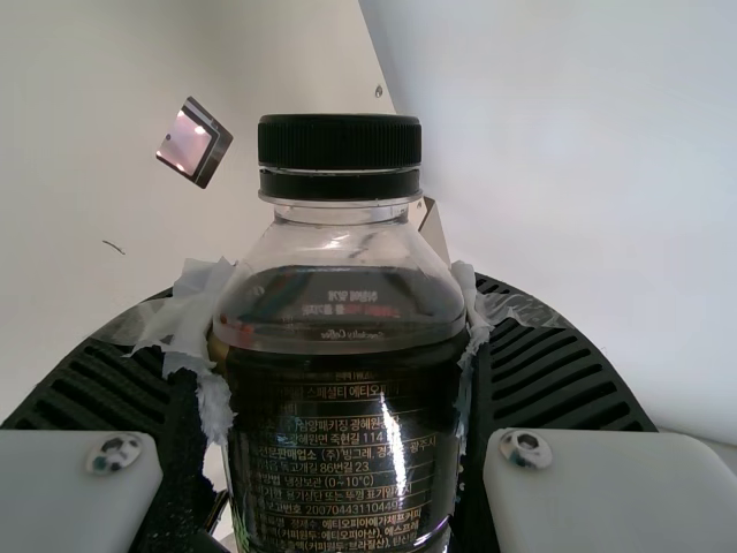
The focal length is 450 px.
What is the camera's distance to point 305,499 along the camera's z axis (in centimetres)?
9.1

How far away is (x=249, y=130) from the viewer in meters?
0.40

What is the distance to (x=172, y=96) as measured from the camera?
1.033 ft

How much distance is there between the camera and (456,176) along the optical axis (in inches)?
30.06

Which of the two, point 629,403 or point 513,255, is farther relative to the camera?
point 513,255

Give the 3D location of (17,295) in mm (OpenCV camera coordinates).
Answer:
(-219, 17, 278)

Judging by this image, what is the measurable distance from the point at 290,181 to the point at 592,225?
2.350 ft

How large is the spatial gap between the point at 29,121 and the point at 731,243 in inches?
29.67

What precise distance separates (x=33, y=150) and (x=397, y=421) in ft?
0.89

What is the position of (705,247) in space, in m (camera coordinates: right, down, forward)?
(0.477, -0.031, 0.629)

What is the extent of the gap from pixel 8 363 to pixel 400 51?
0.51 m

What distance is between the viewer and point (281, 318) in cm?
9.0

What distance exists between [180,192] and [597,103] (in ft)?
1.45

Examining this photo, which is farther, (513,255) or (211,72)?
(513,255)

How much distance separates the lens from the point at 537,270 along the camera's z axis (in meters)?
0.93

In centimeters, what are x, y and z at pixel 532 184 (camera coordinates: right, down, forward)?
(25.2, -13.0, 69.0)

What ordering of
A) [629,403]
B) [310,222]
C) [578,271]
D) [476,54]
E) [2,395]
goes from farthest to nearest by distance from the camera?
[578,271]
[476,54]
[2,395]
[310,222]
[629,403]

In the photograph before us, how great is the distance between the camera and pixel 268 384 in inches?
3.43

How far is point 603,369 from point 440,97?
58.1cm

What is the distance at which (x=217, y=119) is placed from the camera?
0.36m

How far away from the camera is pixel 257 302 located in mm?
94

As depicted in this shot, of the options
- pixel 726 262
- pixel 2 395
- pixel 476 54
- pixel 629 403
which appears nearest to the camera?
pixel 629 403
